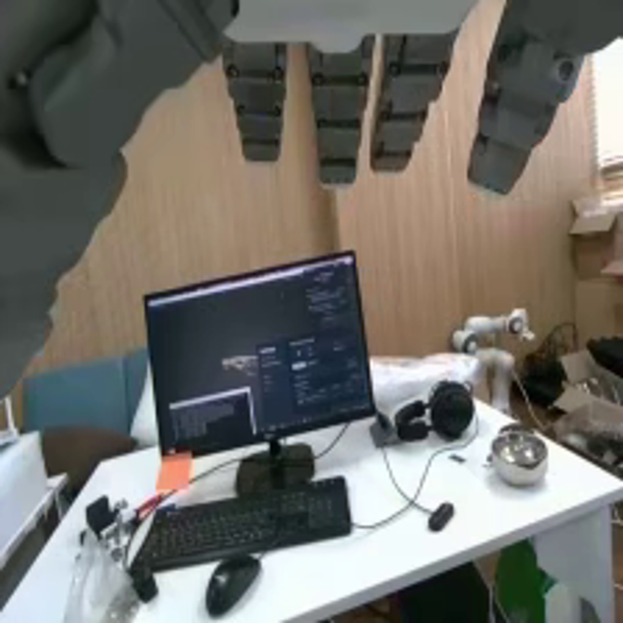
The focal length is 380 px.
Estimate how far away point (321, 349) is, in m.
0.97
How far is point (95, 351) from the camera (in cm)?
247.6
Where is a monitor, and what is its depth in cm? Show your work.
Location: (271, 354)
Edge pixels: (153, 385), (365, 359)
Apparent size = √((365 − 153)² + (385 − 359)²) = 214 px
Actual size ≈ 53.6 cm
Depth = focal length × actual size / apparent size = 380 × 53.6 / 214 = 95.2 cm
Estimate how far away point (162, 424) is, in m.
0.94
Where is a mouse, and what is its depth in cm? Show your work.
Location: (232, 579)
Edge pixels: (216, 572), (241, 593)
Apparent size = √((241 − 216)² + (593 − 572)²) = 33 px
Actual size ≈ 5.2 cm
Depth = focal length × actual size / apparent size = 380 × 5.2 / 33 = 59.9 cm
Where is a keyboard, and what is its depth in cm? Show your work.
Location: (310, 510)
Edge pixels: (144, 543), (347, 506)
Apparent size = √((347 − 144)² + (543 − 506)²) = 206 px
Actual size ≈ 42.9 cm
Depth = focal length × actual size / apparent size = 380 × 42.9 / 206 = 79.1 cm
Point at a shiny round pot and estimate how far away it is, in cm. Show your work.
Location: (518, 457)
Edge pixels: (493, 457), (546, 457)
Apparent size = 546 − 493 = 53 px
Actual size ≈ 10.3 cm
Depth = focal length × actual size / apparent size = 380 × 10.3 / 53 = 73.8 cm
